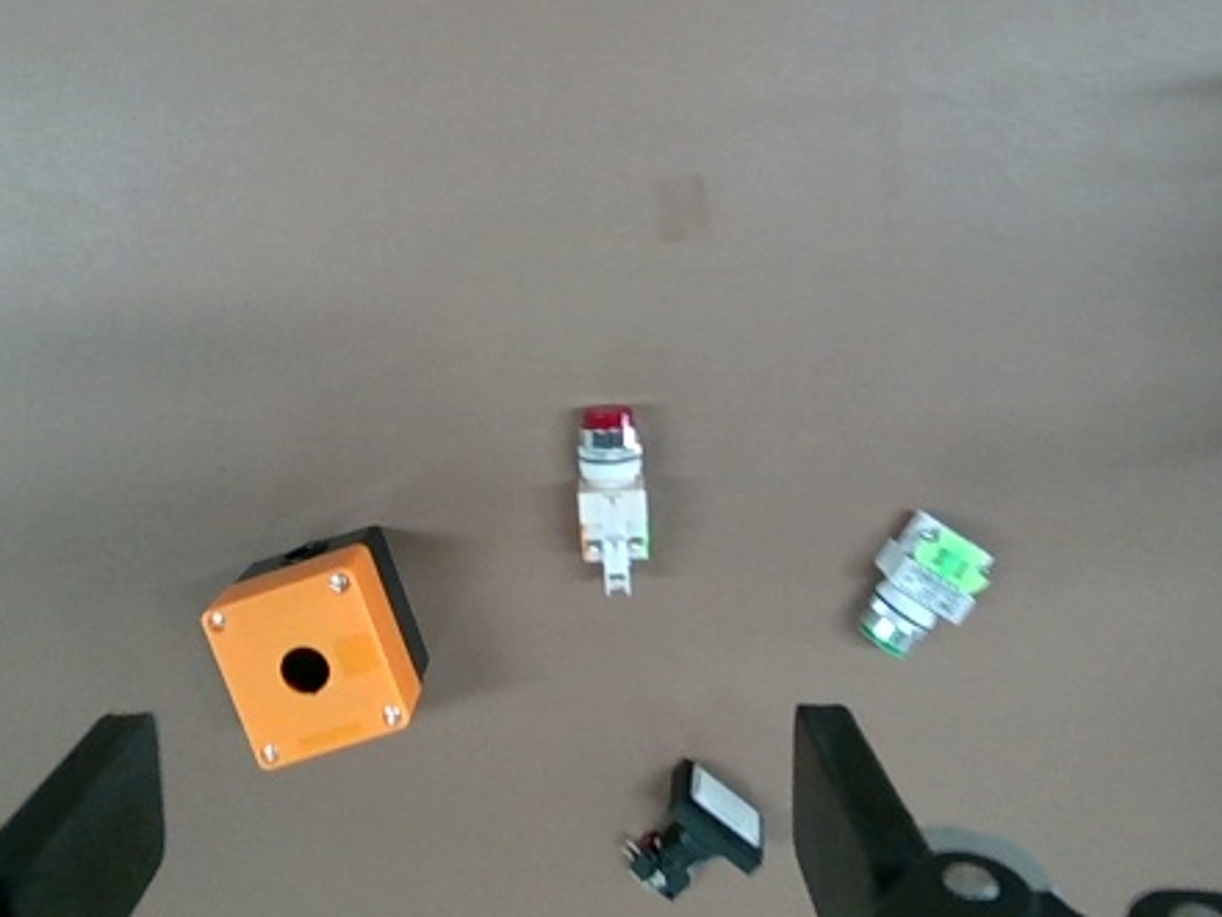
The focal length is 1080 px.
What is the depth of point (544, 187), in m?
0.50
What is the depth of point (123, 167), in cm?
50.5
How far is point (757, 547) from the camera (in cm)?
51.7
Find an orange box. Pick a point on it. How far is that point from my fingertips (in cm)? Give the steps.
Where the fingertips would meet: pixel (484, 734), depth ~ 16.4 cm
Orange box: pixel (317, 646), depth ~ 46.4 cm
Forward = object depth - fingertip depth = 46.4 - 16.4 = 30.0 cm
Right of the fingertips ~ -9.1 cm
Down from the fingertips ~ 7.6 cm
Total distance = sqrt(forward**2 + right**2 + down**2) = sqrt(30.0**2 + (-9.1)**2 + 7.6**2) = 32.3 cm
